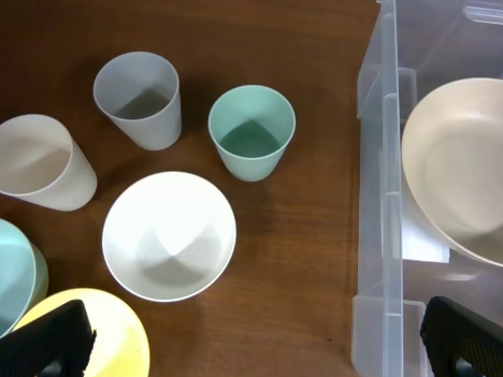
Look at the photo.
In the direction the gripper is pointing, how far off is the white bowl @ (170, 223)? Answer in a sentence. The forward offset of the white bowl @ (170, 223) from the gripper's fingertips along the gripper's pointing direction is 0.241 m.
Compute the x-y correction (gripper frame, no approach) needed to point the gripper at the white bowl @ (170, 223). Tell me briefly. Go 0.094 m left and 0.115 m down.
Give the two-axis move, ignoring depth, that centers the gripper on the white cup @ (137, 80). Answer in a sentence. Depth aside, aligning with the white cup @ (137, 80) needs a move of 0.128 m left and 0.020 m up.
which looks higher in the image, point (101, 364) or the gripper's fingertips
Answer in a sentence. The gripper's fingertips are higher in the image.
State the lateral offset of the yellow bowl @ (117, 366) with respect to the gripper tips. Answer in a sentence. Measured left/right from the fingertips, the yellow bowl @ (117, 366) sits 0.132 m left.
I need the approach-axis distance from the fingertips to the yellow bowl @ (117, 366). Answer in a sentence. To be level with the yellow bowl @ (117, 366), the gripper must still advance 0.145 m.
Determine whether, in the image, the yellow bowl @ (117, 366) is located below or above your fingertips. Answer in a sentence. In the image, the yellow bowl @ (117, 366) is below the fingertips.
